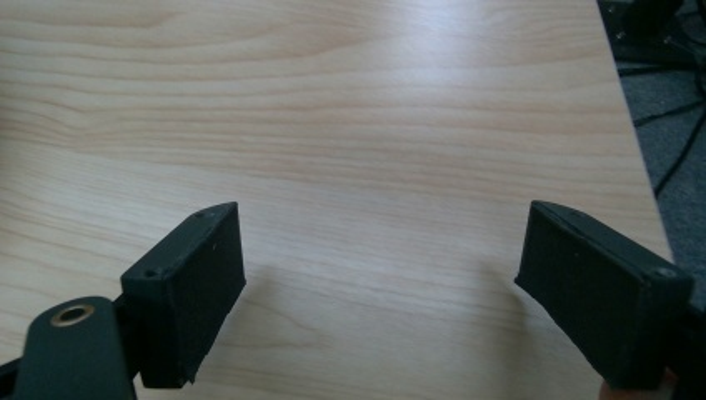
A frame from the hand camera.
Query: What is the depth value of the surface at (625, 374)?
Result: ~6.8 centimetres
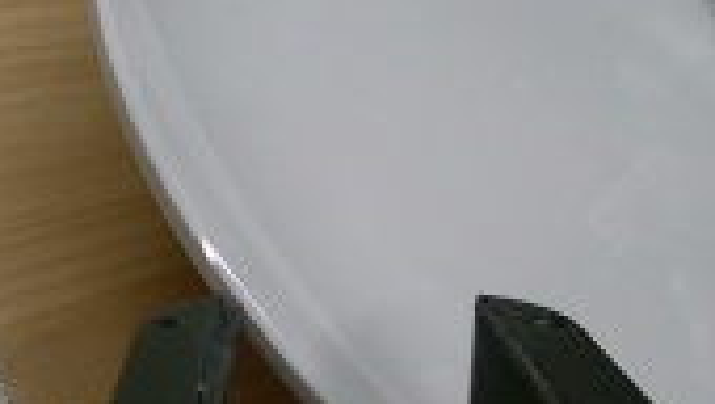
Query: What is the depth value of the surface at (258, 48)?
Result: ~16.9 centimetres
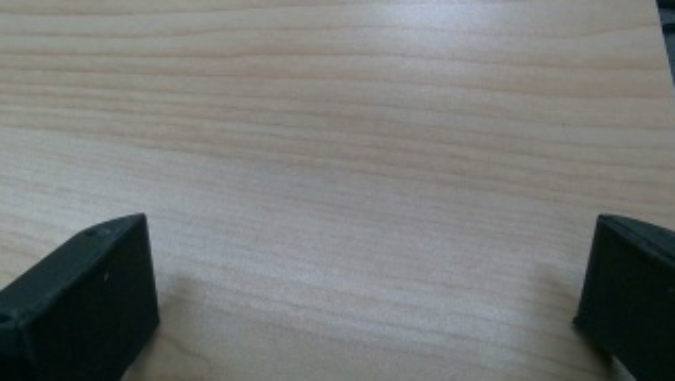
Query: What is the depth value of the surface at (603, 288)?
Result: ~8.2 centimetres
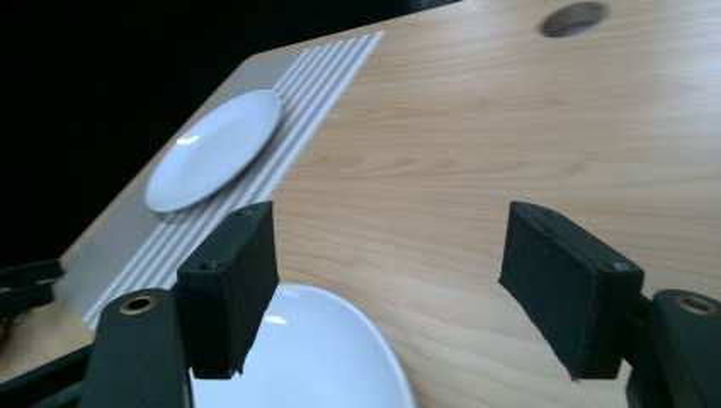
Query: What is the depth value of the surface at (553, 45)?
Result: ~28.5 centimetres
